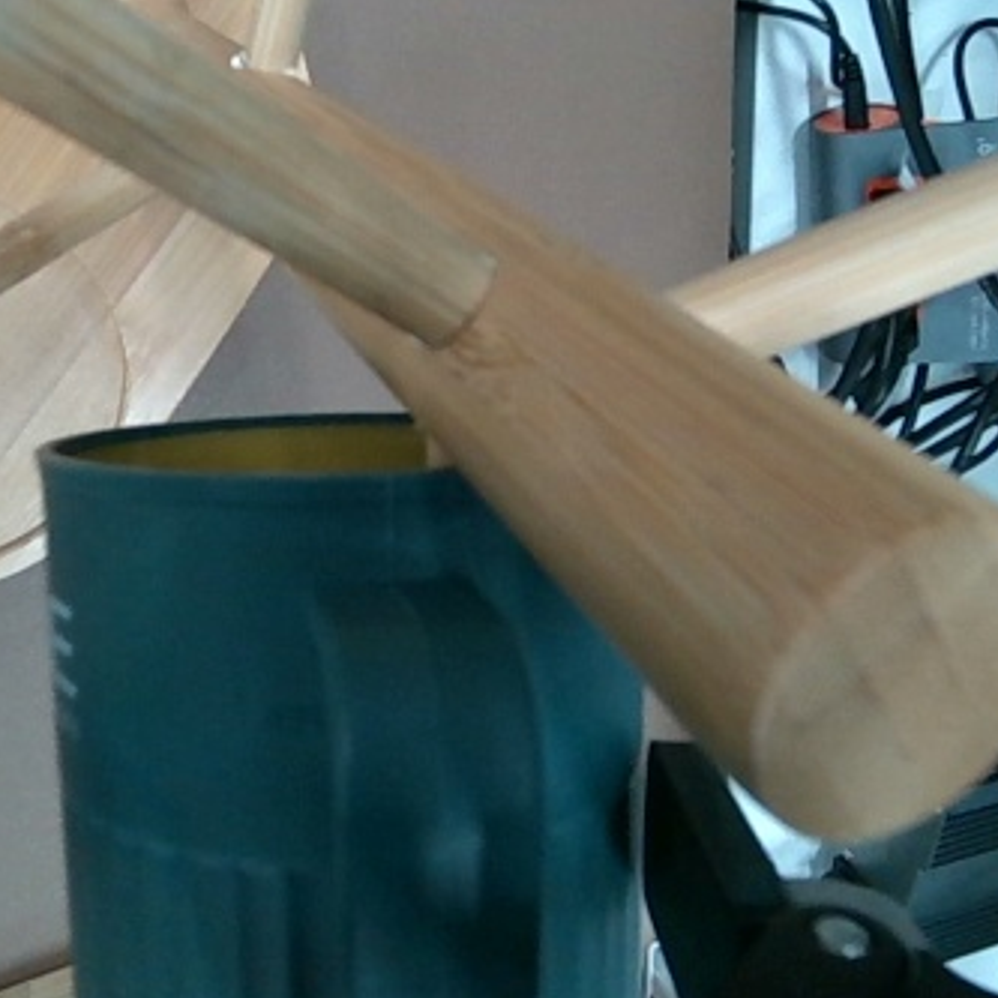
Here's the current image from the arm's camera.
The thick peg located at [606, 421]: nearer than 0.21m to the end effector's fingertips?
Yep
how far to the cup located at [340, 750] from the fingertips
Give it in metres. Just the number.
0.059
